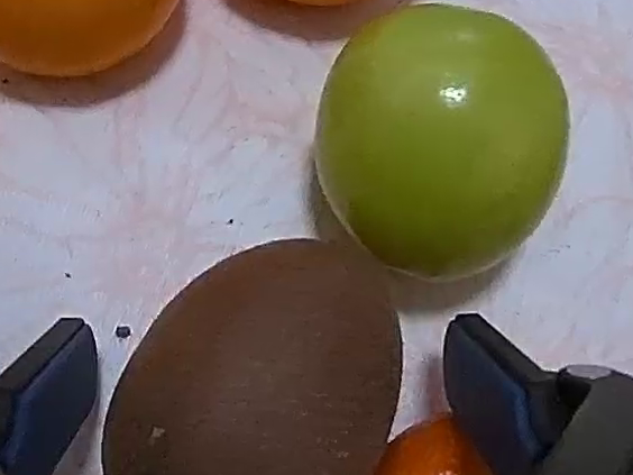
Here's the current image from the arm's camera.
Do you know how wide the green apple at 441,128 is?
Around 4.9cm across.
